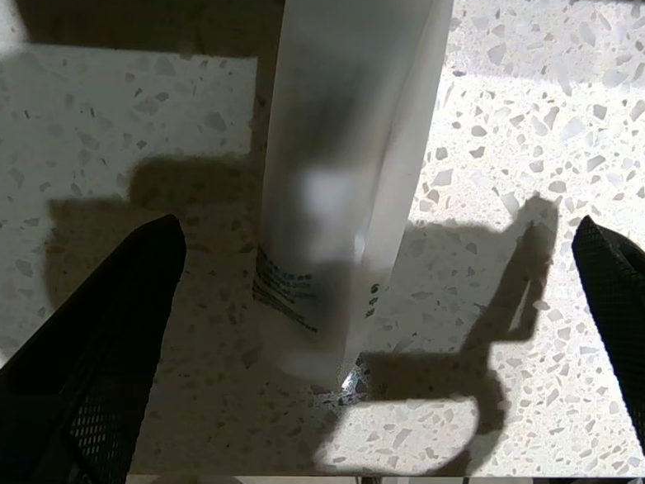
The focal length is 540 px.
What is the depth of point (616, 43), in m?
0.13
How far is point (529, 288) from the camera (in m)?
0.15
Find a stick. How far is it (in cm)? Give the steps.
Pixel: (344, 167)
Edge pixels: (266, 157), (418, 180)
Apparent size = sqrt((418 - 266)^2 + (180 - 157)^2) = 154 px
True size: about 2.8 cm
Distance from the camera = focal length * true size / apparent size = 540 * 2.8 / 154 = 9.8 cm
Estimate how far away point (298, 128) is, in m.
0.09
